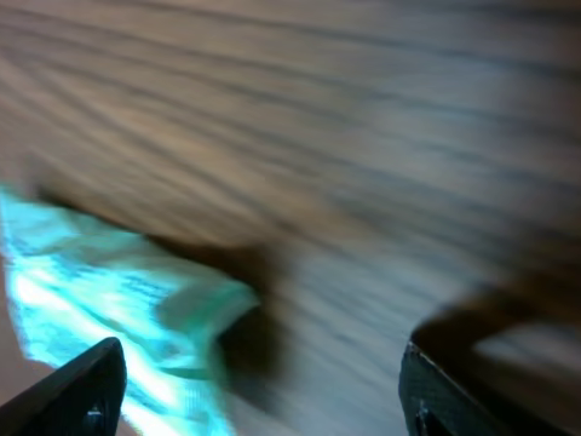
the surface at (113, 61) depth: 113 mm
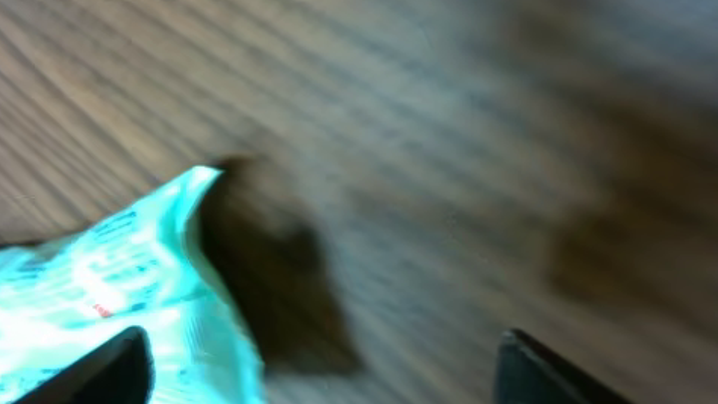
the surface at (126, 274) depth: 115 mm
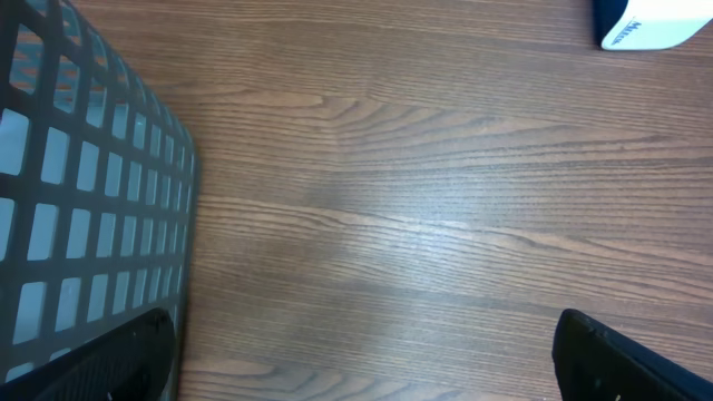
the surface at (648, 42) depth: 379 mm
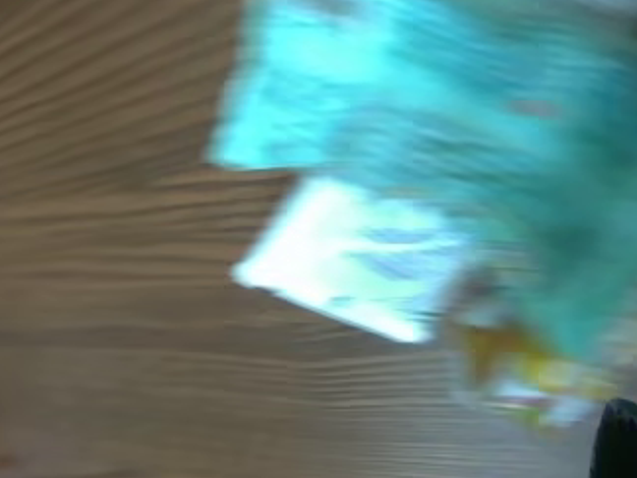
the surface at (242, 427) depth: 320 mm
